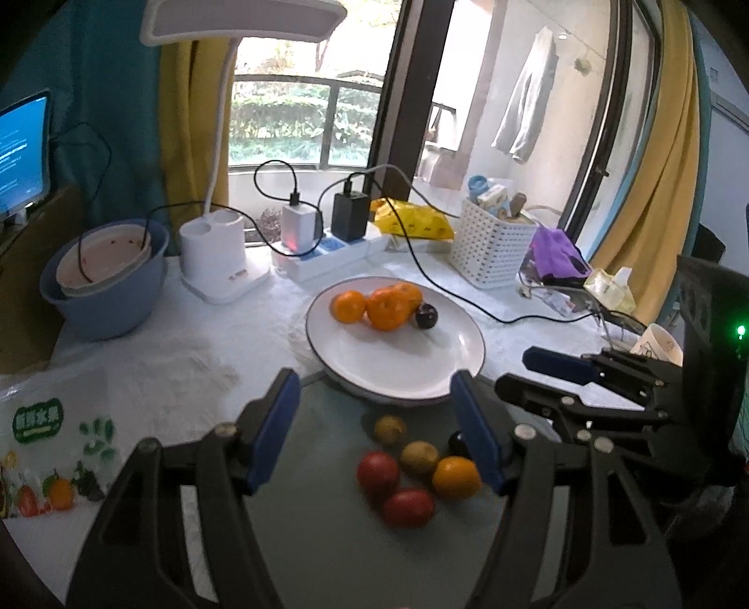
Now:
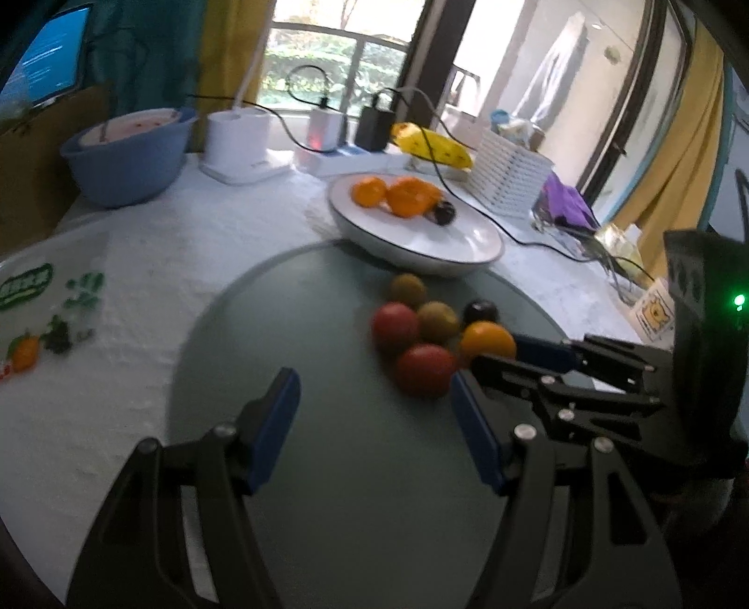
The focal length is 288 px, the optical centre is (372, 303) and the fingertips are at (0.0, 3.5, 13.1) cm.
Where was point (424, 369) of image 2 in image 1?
[405, 514]
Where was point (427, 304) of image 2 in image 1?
[409, 446]
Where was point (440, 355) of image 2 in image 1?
[420, 498]
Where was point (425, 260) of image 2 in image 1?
[405, 401]
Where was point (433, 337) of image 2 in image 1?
[417, 474]
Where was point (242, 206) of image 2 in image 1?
[227, 337]
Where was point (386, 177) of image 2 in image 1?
[364, 286]
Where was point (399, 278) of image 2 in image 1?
[380, 421]
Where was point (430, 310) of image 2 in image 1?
[412, 452]
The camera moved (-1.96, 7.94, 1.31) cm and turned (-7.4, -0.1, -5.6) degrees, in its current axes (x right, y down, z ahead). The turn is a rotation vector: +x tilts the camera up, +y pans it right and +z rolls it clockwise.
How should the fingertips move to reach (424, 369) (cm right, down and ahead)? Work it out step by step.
Match in image 1: (405, 514)
Lens distortion: too large to triangulate
Depth ~ 14.5 cm
Right of the camera = (x - centre x) * depth / focal length = (424 - 372) * 14.5 / 288 = 2.6 cm
Down from the camera = (y - centre y) * depth / focal length = (369 - 303) * 14.5 / 288 = 3.3 cm
Offset = (right, down, depth) - fingertips = (2.6, 3.3, 14.5) - (0.0, 3.5, 13.1) = (2.6, -0.2, 1.4) cm
Between the fingers? maybe
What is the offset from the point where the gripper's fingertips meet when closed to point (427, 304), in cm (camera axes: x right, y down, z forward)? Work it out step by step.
Match in image 1: (409, 446)
Lens distortion: too large to triangulate
Depth ~ 18.5 cm
Right of the camera = (x - centre x) * depth / focal length = (427 - 372) * 18.5 / 288 = 3.5 cm
Down from the camera = (y - centre y) * depth / focal length = (304 - 303) * 18.5 / 288 = 0.1 cm
Offset = (right, down, depth) - fingertips = (3.5, 0.1, 18.5) - (0.0, 3.5, 13.1) = (3.5, -3.4, 5.4) cm
Between the fingers? no
